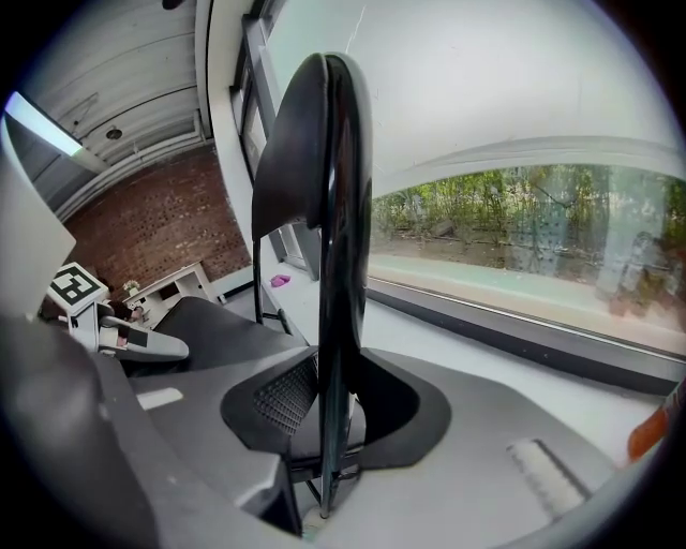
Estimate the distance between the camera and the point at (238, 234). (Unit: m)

2.26 m

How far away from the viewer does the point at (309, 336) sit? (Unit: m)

0.51 m

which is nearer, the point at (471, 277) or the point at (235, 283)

The point at (471, 277)

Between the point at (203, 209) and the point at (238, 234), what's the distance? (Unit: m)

0.67 m

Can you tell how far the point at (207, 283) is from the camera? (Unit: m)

1.93 m

